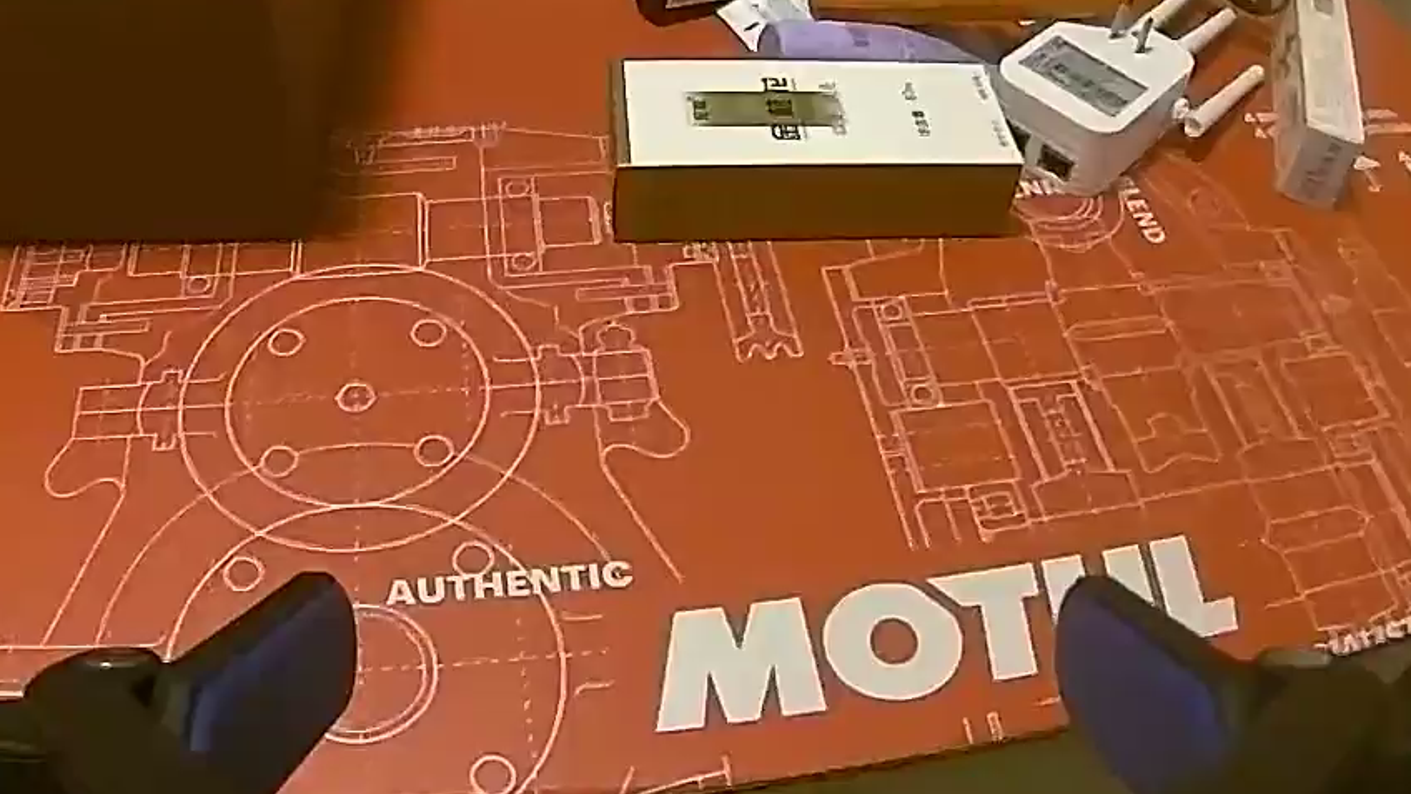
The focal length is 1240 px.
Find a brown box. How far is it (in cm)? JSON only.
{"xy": [724, 145], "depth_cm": 42.0}
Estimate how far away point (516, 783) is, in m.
0.298
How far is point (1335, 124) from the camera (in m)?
0.458
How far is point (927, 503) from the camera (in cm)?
36.9
